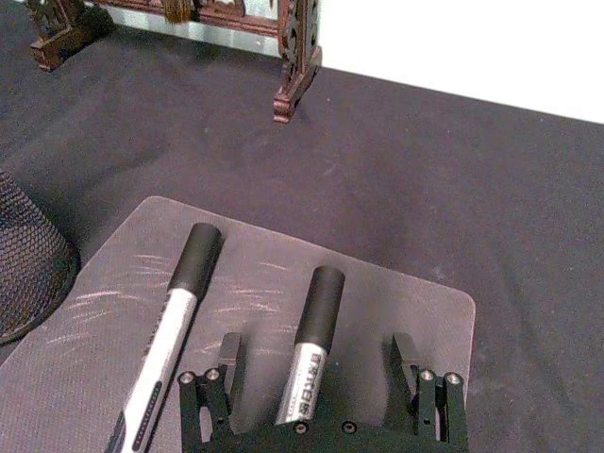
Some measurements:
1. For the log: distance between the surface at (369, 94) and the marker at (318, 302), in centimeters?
22.7 cm
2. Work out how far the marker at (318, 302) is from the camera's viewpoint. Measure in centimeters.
19.4 cm
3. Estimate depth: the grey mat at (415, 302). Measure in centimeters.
21.7 cm
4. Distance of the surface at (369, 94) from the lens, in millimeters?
343 mm
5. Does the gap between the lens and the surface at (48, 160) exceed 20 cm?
Yes
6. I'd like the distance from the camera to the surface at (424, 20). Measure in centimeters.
30.9 cm
